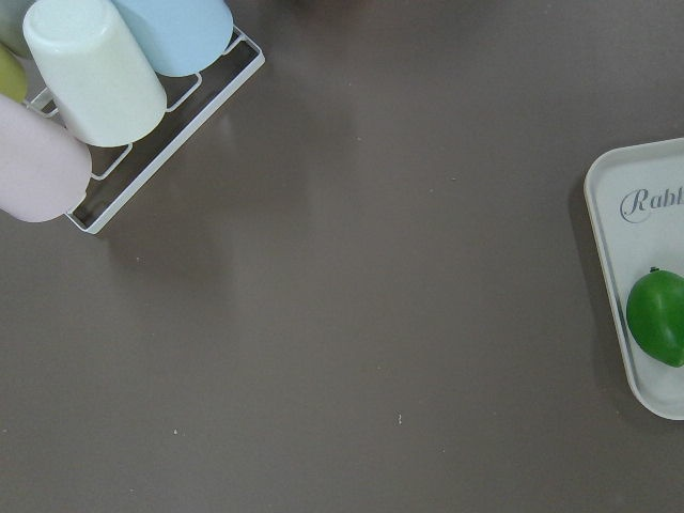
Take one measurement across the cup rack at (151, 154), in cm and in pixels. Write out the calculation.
Real span ≈ 23.2 cm
Edges: (67, 216), (245, 35)
Apparent span = √((245 - 67)² + (216 - 35)²) = 254 px
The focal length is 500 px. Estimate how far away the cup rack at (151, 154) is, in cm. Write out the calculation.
Distance from the camera = focal length · real span / apparent span = 500 · 23.2 / 254 = 45.7 cm
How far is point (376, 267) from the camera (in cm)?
42.5
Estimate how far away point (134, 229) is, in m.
0.444
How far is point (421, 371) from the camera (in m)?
0.409
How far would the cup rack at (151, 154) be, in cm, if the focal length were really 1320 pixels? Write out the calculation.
Distance from the camera = focal length · real span / apparent span = 1320 · 23.2 / 254 = 120.6 cm
